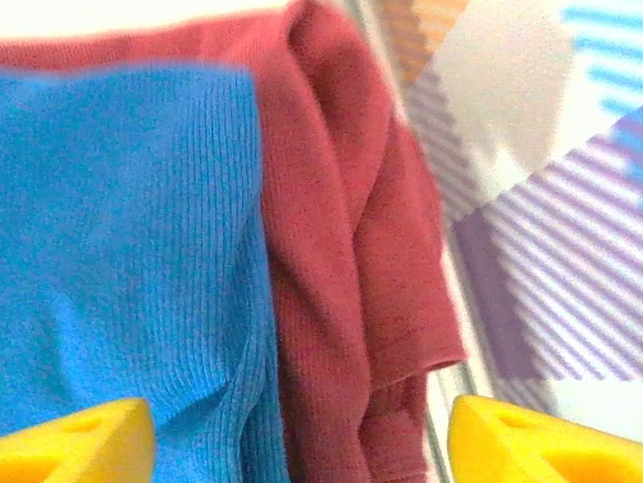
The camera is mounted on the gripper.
<question>Estimate how much forward motion is left before the fingertips draw level with the red cloth at (365, 317).</question>
<answer>Close to 5.8 centimetres.</answer>
<question>Hey, is the blue cloth at (7, 174) within 18 centimetres of your fingertips right now?</question>
<answer>Yes</answer>
<question>In image terms, is the red cloth at (365, 317) left of the end effector?</question>
<answer>No</answer>
